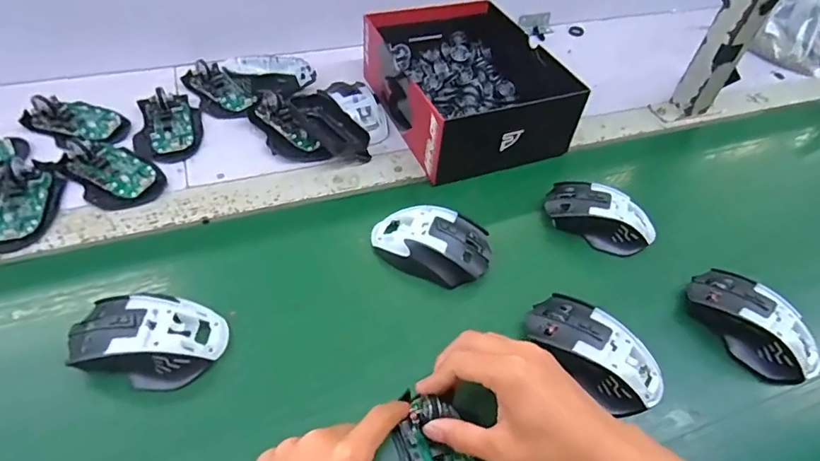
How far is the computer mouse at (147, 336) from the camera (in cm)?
39.1
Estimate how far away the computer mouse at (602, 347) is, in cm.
41.1
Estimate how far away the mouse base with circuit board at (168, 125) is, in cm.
57.1
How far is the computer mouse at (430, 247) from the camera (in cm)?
47.5
